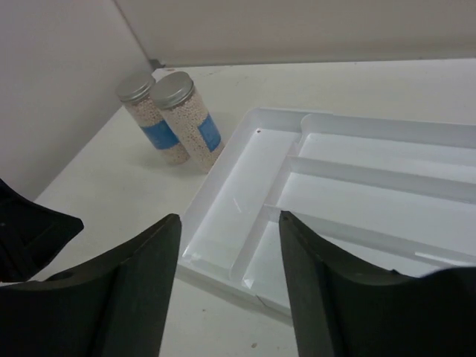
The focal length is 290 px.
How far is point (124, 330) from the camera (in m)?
0.078
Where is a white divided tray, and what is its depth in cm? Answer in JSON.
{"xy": [384, 187], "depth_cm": 35.3}
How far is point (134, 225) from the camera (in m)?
0.449
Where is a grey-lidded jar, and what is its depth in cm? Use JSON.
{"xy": [132, 91], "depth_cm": 40.5}
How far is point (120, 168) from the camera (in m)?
0.555
